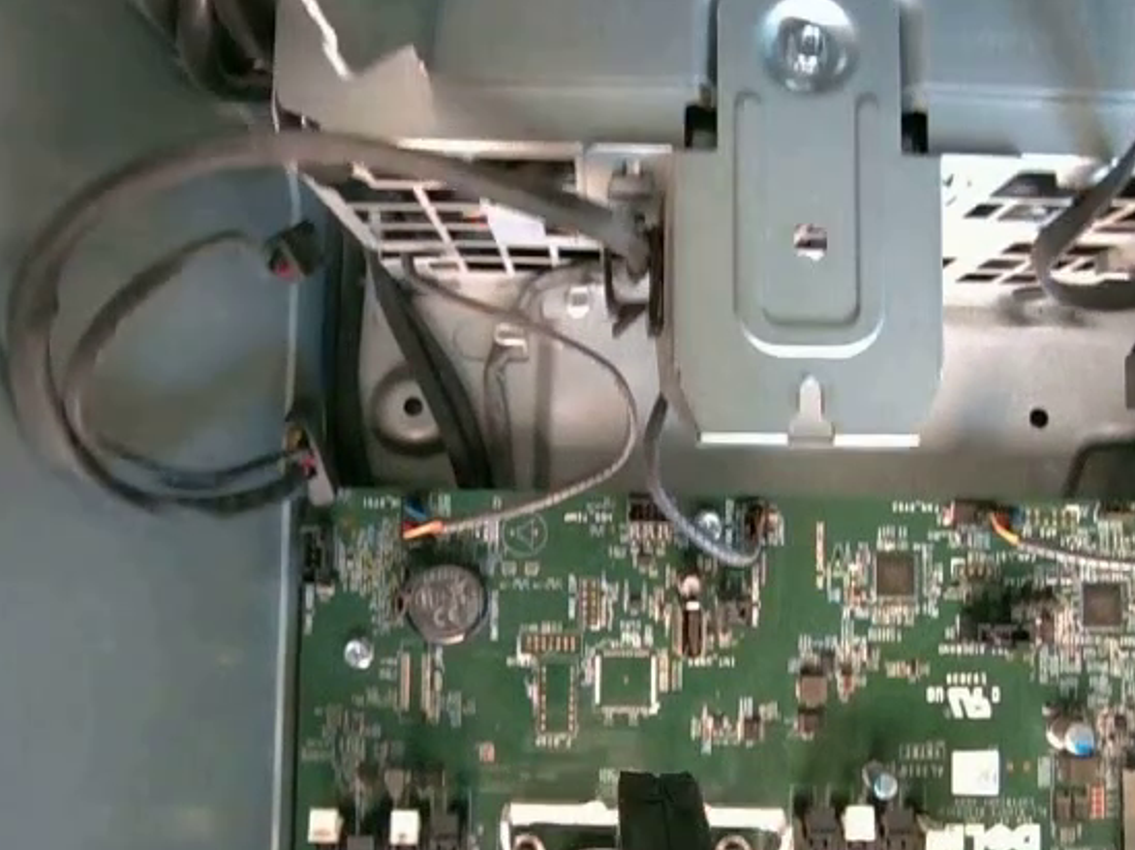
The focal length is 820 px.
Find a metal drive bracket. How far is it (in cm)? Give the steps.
Pixel: (807, 222)
Edge pixels: (675, 205), (939, 205)
Apparent size = 939 - 675 = 264 px
Physical size ≈ 4.8 cm
Depth = focal length × physical size / apparent size = 820 × 4.8 / 264 = 14.9 cm
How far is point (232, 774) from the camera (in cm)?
18.8
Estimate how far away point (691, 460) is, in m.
0.239
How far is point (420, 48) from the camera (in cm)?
14.0
